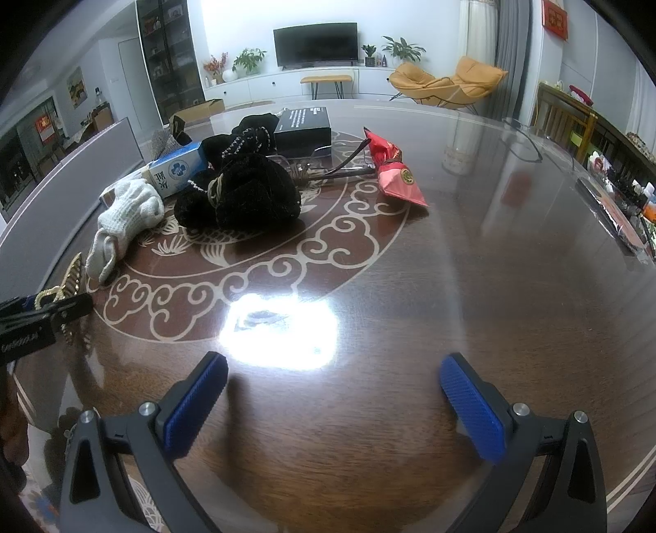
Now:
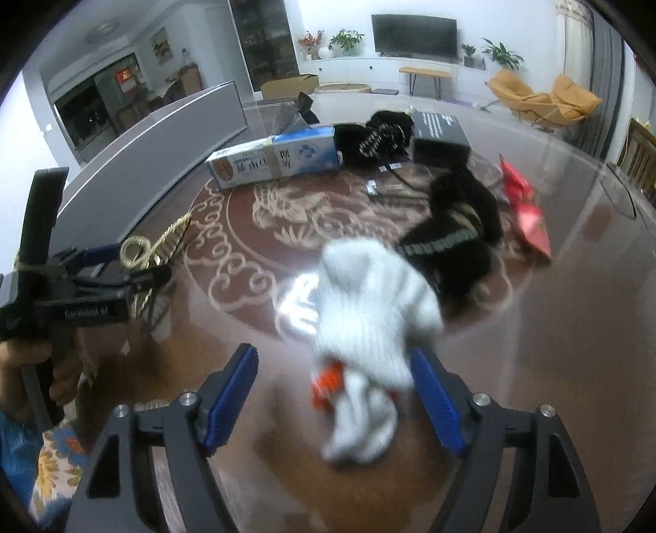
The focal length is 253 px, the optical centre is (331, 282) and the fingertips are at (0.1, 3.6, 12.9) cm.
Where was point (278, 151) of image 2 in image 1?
[154, 175]
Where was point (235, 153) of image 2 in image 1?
[119, 185]
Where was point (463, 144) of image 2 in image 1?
[323, 126]
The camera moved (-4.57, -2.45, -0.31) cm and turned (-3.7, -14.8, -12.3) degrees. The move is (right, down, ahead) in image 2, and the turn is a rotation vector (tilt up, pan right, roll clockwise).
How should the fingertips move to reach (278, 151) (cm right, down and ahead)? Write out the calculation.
In image 1: (154, 175)
Lens distortion: too large to triangulate
Depth ≈ 23.6 cm
Right of the camera ≈ -5.6 cm
Down from the camera ≈ -13.8 cm
Offset = (right, down, depth) - fingertips = (-5.6, -13.8, 23.6) - (0.1, 3.6, 12.9) = (-5.7, -17.4, 10.7) cm
Between the fingers? no
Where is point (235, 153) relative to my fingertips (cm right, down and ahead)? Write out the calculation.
In image 1: (119, 185)
Lens distortion: too large to triangulate
Depth ≈ 23.7 cm
Right of the camera ≈ -10.5 cm
Down from the camera ≈ -14.1 cm
Offset = (right, down, depth) - fingertips = (-10.5, -14.1, 23.7) - (0.1, 3.6, 12.9) = (-10.6, -17.7, 10.8) cm
Between the fingers? no
